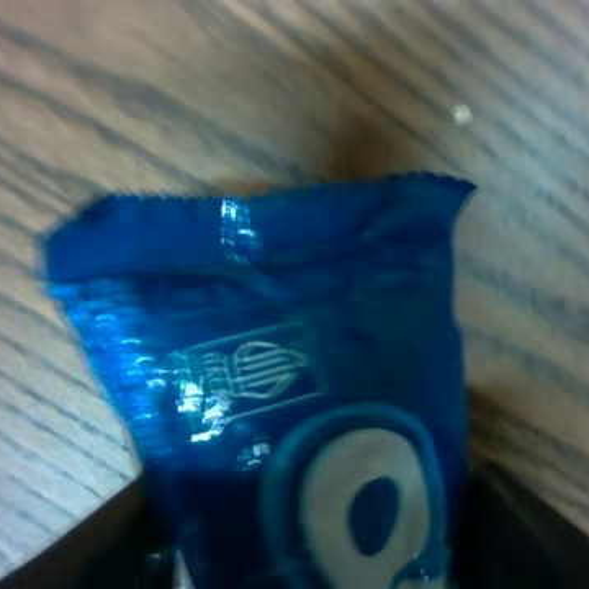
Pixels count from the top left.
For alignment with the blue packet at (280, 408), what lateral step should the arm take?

0.006 metres left

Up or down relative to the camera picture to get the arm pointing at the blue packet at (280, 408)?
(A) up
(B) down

A

